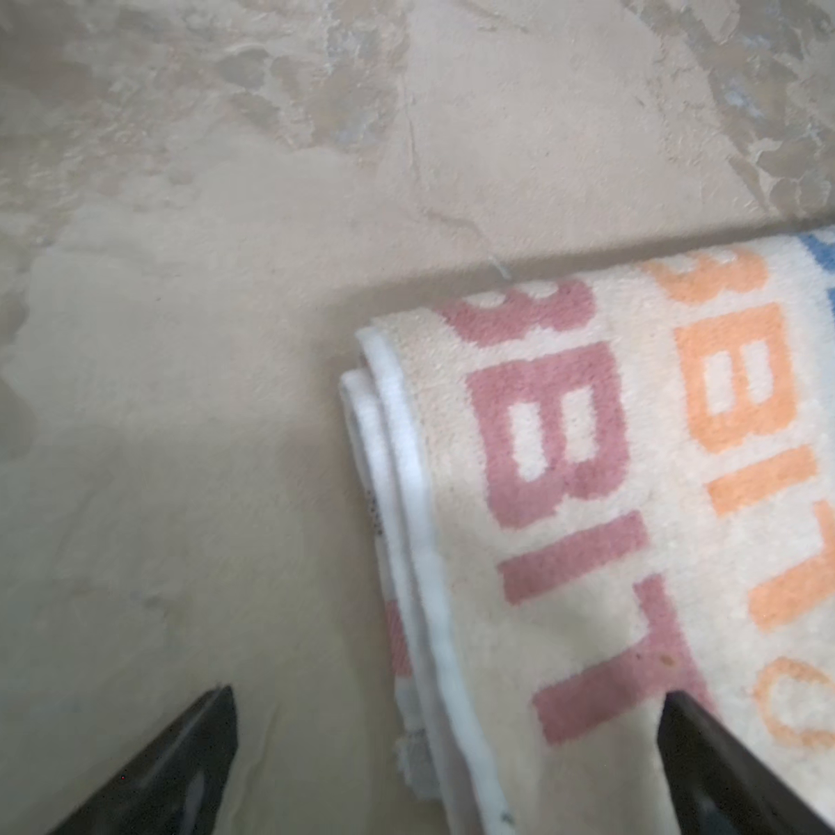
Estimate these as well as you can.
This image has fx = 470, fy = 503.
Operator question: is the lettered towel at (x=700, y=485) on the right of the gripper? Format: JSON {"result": true}
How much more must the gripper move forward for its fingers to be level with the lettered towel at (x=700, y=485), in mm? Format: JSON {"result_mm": 42}
